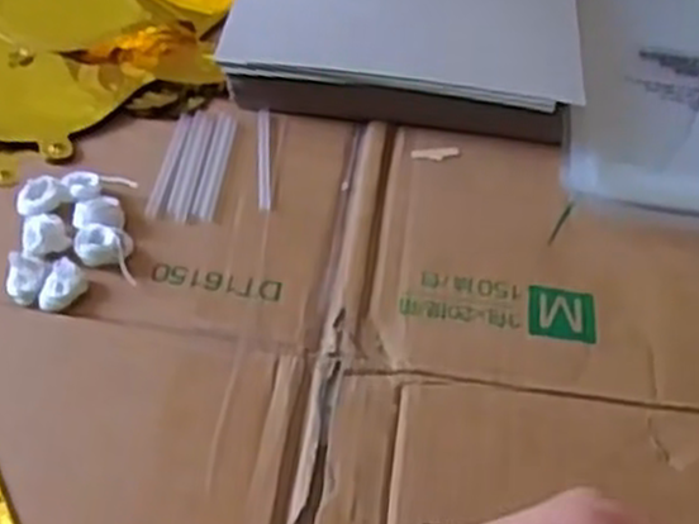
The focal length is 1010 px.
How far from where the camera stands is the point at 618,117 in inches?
23.85

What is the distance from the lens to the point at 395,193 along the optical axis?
562 mm

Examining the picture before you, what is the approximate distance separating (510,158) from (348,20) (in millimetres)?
135

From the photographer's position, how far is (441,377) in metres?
0.47

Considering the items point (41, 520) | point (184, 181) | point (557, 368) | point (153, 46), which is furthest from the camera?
point (153, 46)

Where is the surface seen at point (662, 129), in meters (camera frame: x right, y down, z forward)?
(0.188, -0.080, 0.604)

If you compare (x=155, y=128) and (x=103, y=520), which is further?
(x=155, y=128)

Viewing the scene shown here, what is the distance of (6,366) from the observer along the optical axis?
1.512 feet

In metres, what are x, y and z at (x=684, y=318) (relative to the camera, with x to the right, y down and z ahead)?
(0.171, 0.029, 0.512)

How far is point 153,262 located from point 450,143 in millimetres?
190

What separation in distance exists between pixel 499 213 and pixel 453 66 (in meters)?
0.11

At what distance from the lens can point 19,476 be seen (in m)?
0.42

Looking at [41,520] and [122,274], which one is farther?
[122,274]

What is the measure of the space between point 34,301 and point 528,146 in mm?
288

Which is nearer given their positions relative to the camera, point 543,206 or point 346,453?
point 346,453

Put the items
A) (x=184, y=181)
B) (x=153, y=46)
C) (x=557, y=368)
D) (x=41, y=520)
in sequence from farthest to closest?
(x=153, y=46)
(x=184, y=181)
(x=557, y=368)
(x=41, y=520)

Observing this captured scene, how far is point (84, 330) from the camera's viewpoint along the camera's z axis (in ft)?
1.57

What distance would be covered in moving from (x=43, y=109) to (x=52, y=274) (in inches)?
5.18

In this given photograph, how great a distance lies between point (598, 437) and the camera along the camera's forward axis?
17.94 inches

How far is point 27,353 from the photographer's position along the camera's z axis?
46.6 centimetres

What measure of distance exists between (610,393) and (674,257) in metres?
0.11

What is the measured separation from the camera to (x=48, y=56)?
0.61 m

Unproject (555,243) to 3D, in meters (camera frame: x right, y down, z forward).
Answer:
(0.111, -0.010, 0.541)
